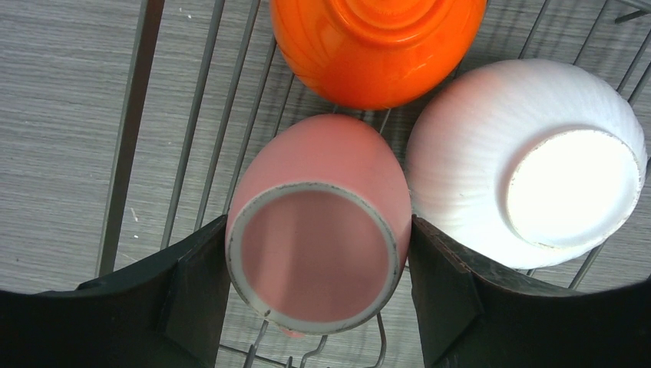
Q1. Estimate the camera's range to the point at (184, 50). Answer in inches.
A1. 8.4 inches

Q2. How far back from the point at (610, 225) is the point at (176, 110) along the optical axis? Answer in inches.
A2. 3.2 inches

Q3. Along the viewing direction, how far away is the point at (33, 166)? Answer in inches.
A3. 9.3 inches

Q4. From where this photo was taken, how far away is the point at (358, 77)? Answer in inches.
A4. 6.1 inches

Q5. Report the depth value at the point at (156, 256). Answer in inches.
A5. 3.9 inches

